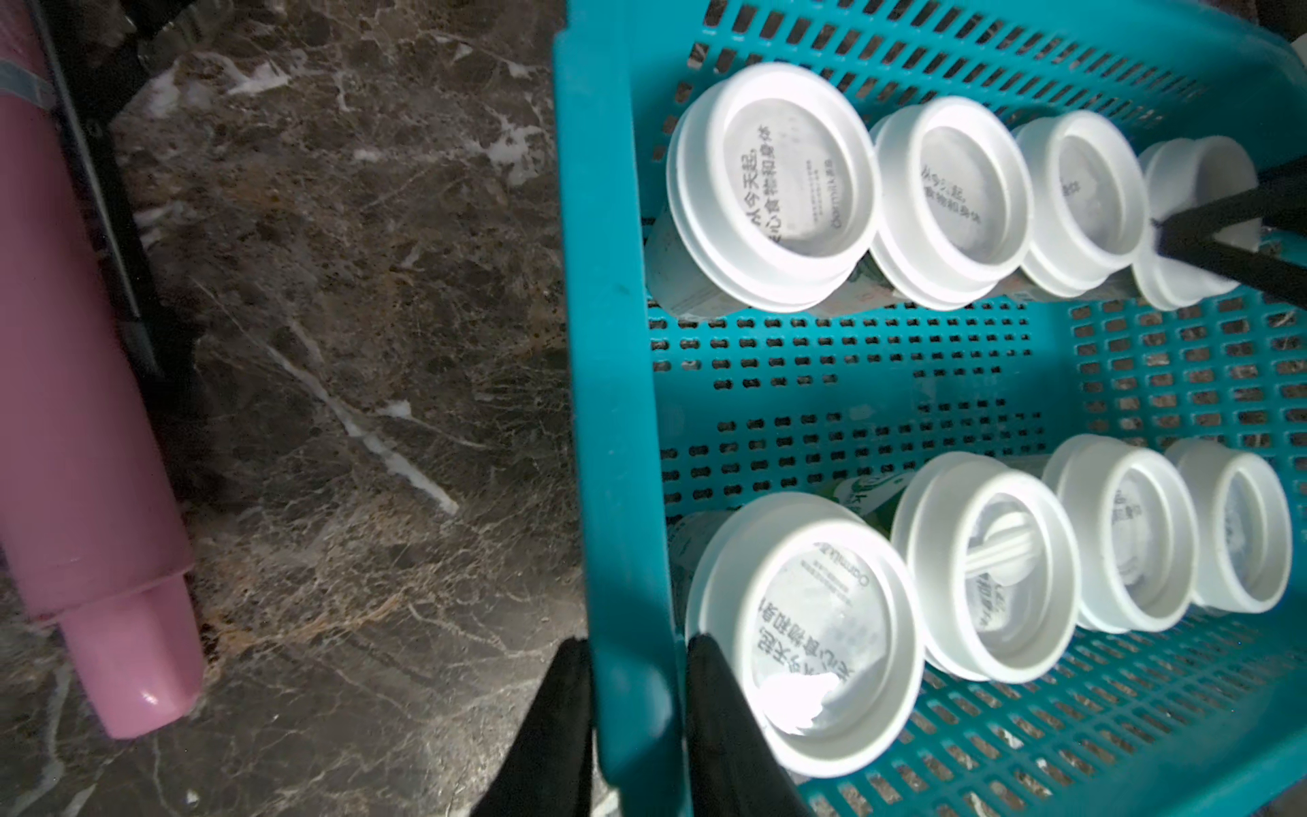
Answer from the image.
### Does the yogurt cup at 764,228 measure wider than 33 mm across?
Yep.

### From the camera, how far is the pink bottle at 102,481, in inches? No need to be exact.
5 in.

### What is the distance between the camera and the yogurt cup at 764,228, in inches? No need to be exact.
5 in.

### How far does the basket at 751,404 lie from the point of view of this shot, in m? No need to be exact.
0.21 m.

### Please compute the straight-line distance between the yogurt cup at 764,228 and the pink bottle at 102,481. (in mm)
196 mm.

